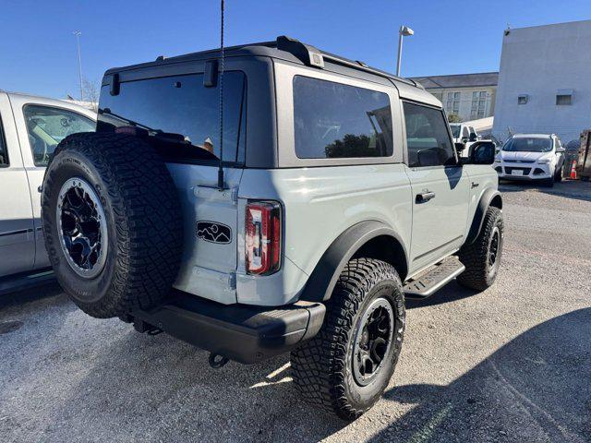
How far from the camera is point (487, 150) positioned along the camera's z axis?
12.7 ft

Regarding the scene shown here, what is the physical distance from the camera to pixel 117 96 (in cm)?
280

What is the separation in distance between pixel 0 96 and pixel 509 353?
4702mm

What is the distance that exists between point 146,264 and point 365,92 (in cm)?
170

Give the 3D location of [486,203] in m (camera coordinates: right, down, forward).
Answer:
(1.93, -0.18, 4.25)

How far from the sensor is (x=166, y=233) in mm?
2047

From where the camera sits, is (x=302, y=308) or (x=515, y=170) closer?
(x=302, y=308)

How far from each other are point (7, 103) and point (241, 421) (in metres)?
3.25

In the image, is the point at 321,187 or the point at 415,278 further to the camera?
the point at 415,278

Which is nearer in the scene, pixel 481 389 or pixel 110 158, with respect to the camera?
pixel 110 158

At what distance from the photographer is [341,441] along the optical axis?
233 cm

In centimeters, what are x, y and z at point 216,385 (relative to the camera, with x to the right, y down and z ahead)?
(-53, 109, 279)

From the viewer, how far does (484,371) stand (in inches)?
119

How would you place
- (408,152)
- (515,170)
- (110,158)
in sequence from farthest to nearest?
(515,170)
(408,152)
(110,158)

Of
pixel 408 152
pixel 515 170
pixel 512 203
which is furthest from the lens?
pixel 515 170

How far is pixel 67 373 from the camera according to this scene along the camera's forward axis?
115 inches

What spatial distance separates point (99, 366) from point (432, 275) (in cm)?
271

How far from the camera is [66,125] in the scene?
13.3 ft

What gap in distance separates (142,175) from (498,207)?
13.5ft

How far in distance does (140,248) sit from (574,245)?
6988 millimetres

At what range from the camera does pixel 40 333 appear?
11.3 feet

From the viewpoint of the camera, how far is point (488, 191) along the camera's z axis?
14.5 feet

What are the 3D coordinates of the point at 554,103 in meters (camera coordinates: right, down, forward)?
(16.12, -7.33, 26.08)
